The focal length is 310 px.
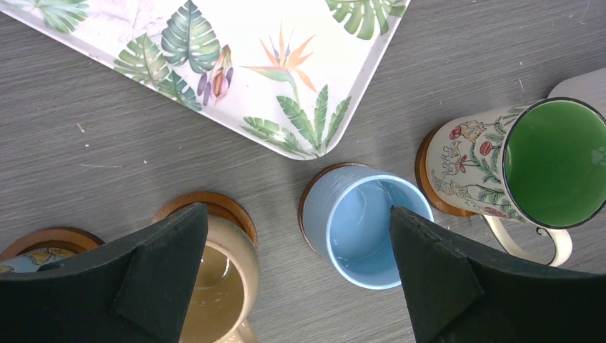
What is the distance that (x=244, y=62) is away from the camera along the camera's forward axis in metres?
0.309

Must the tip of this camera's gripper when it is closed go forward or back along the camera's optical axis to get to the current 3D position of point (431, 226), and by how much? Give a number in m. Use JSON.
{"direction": "back", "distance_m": 0.040}

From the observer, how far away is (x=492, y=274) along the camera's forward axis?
0.069 metres

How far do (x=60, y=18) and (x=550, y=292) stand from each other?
15.40 inches

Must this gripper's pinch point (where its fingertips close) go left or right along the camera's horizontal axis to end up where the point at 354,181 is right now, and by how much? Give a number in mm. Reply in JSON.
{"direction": "right", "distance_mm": 43}

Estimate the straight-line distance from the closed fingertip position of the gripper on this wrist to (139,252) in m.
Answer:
0.076

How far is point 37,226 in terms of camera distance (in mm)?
293

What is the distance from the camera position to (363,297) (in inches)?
13.46

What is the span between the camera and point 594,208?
23.9cm

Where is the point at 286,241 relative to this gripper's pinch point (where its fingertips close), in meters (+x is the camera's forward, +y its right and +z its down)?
(0.178, -0.015, 0.054)

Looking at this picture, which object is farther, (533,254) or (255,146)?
(533,254)

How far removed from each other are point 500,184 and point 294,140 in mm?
187

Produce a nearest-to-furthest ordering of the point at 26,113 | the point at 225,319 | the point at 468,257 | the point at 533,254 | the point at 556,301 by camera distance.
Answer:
the point at 556,301 < the point at 468,257 < the point at 225,319 < the point at 26,113 < the point at 533,254

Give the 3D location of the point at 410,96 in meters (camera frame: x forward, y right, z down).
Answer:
(0.341, 0.119, -0.085)

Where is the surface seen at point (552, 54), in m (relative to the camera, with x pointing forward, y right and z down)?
(0.364, 0.297, -0.142)

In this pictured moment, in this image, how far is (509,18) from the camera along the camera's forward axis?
1.164 ft

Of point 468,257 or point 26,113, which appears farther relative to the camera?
point 26,113

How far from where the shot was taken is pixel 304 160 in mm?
327

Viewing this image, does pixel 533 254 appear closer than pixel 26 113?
No

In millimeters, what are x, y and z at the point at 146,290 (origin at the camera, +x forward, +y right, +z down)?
(91, -46, 35)

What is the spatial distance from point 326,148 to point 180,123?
0.149 meters

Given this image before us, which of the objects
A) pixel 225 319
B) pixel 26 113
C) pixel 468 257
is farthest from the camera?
pixel 26 113

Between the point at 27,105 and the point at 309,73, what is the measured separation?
271 mm

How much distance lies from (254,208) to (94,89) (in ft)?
0.634

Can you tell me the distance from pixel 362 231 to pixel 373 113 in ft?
0.422

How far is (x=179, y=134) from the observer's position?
12.15 inches

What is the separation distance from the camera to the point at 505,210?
24.3cm
